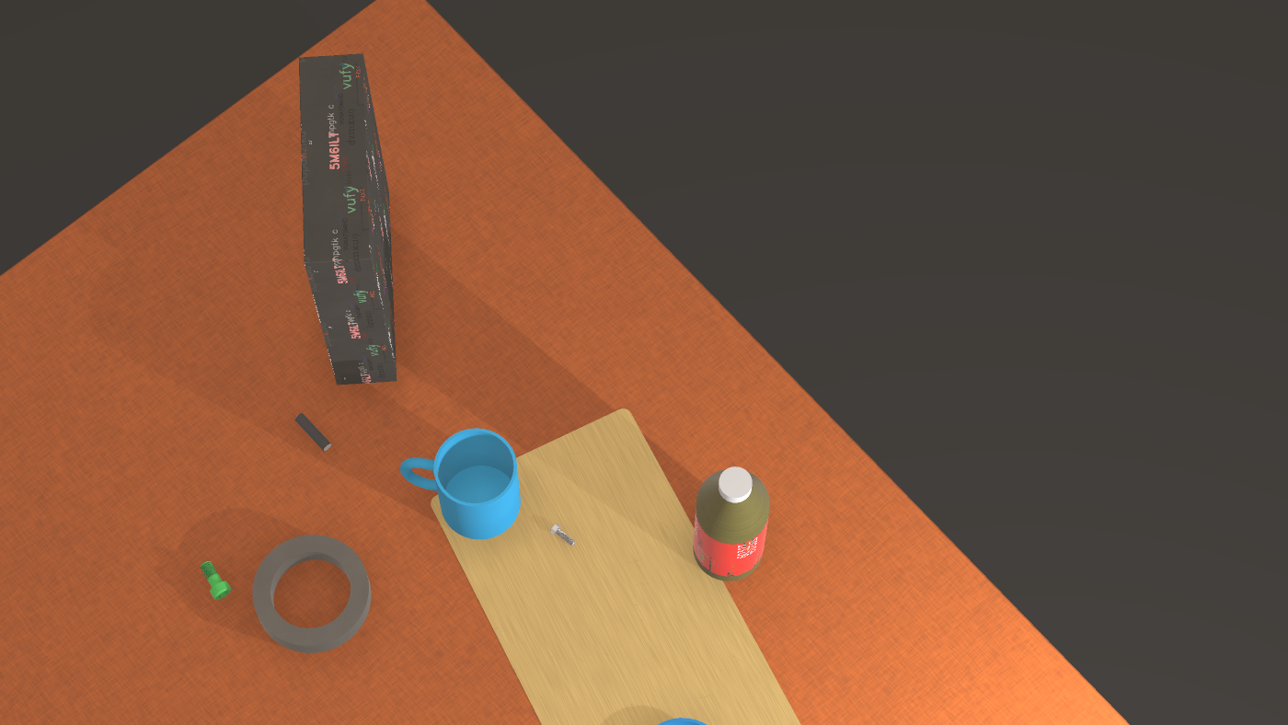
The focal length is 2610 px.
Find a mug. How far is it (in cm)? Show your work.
Location: (472, 482)
Opposite edges: (441, 444), (513, 522)
Apparent size = √((513 - 441)² + (522 - 444)²) = 106 px
Physical size ≈ 10.4 cm
Distance = focal length × physical size / apparent size = 2610 × 10.4 / 106 = 256.1 cm
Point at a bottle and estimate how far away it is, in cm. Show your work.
Location: (730, 523)
Opposite edges: (694, 520), (766, 527)
Apparent size = √((766 - 694)² + (527 - 520)²) = 72 px
Physical size ≈ 6.7 cm
Distance = focal length × physical size / apparent size = 2610 × 6.7 / 72 = 242.9 cm
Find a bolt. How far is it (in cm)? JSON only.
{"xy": [215, 581], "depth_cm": 248.7}
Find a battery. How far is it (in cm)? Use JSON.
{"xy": [313, 431], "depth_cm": 255.2}
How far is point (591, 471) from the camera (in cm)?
254.9
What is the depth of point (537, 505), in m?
2.535
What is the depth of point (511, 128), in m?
2.695
